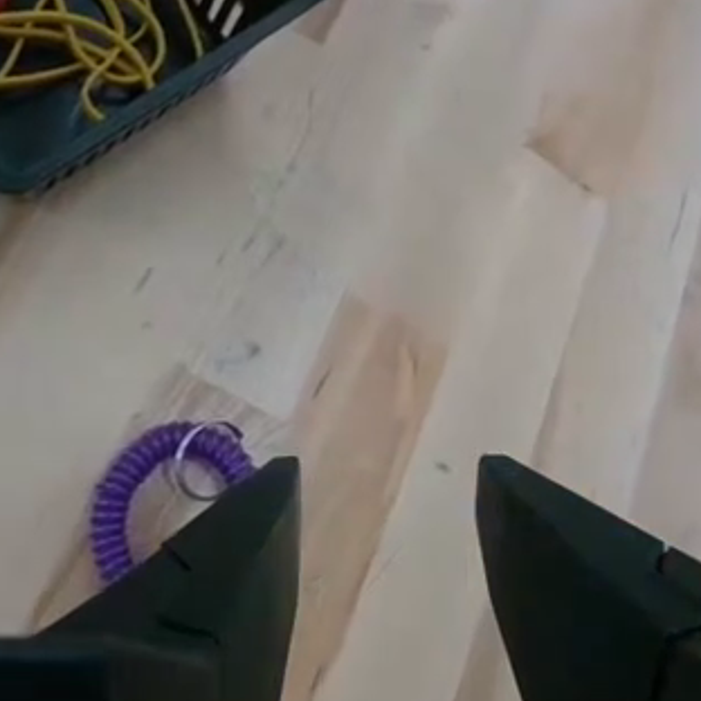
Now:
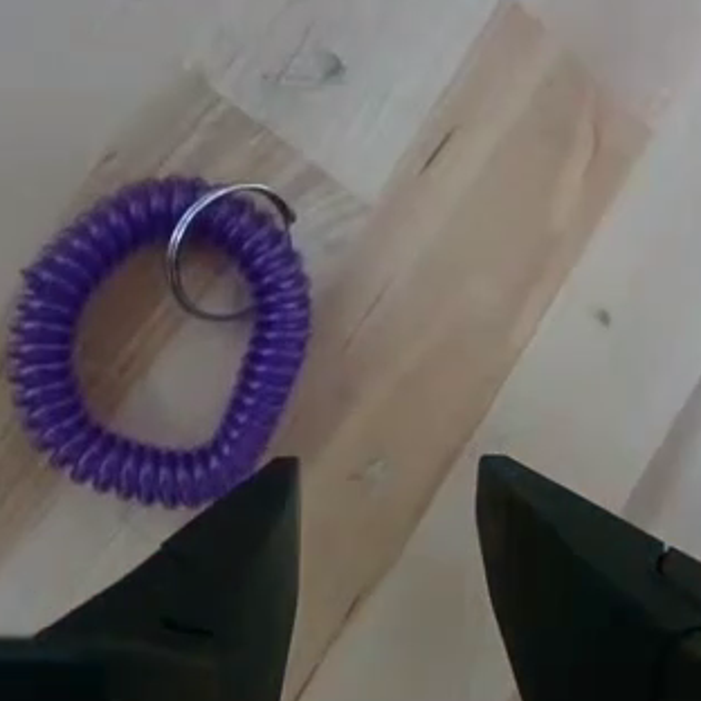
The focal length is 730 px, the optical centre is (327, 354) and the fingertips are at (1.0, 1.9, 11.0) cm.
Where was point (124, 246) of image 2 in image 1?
[150, 463]
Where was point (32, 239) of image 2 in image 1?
[98, 467]
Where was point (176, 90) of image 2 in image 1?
[168, 376]
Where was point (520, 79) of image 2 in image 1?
[362, 336]
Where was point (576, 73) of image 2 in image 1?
[398, 324]
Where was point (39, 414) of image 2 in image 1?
[108, 568]
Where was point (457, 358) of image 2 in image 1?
[356, 506]
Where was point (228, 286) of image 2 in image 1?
[211, 479]
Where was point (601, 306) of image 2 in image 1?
[440, 461]
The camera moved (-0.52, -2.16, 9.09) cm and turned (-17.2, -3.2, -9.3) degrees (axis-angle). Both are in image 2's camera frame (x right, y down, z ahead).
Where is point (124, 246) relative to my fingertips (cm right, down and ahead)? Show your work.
Match in image 1: (150, 463)
Lens distortion: small
Corrected for the turn = (150, 463) rotated by (17.2, 3.2, 9.3) degrees = (194, 216)
Shift in x = 194 - 124 = 70 px
Pixels from centre = 194 - 327 = -133 px
Depth = (focal length * move right - pixels from centre * move ahead) / shift = (730 * (-0.52) - (-133) * 9.09) / 70 = (-379.6 - (-1208.97)) / 70 = 829.37 / 70 = 11.8 cm
Right of the camera = (x - centre x) * depth / focal length = (124 - 327) * 11.8 / 730 = -3.3 cm
Down from the camera = (y - centre y) * depth / focal length = (246 - 354) * 11.8 / 730 = -1.7 cm
Offset = (right, down, depth) - fingertips = (-3.3, -1.7, 11.8) - (1.0, 1.9, 11.0) = (-4.3, -3.6, 0.8) cm
If I closed now, would that point be between the fingertips? no
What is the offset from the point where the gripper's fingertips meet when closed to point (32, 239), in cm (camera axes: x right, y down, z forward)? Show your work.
Match in image 1: (98, 467)
Lens distortion: small
Corrected for the turn = (98, 467) rotated by (17.2, 3.2, 9.3) degrees = (144, 212)
Shift in x = 144 - 32 = 112 px
Pixels from centre = 144 - 327 = -183 px
Depth = (focal length * move right - pixels from centre * move ahead) / shift = (730 * (-0.52) - (-183) * 9.09) / 112 = (-379.6 - (-1663.47)) / 112 = 1283.87 / 112 = 11.5 cm
Right of the camera = (x - centre x) * depth / focal length = (32 - 327) * 11.5 / 730 = -4.6 cm
Down from the camera = (y - centre y) * depth / focal length = (239 - 354) * 11.5 / 730 = -1.8 cm
Offset = (right, down, depth) - fingertips = (-4.6, -1.8, 11.5) - (1.0, 1.9, 11.0) = (-5.6, -3.7, 0.5) cm
If I closed now, would that point be between the fingertips? no
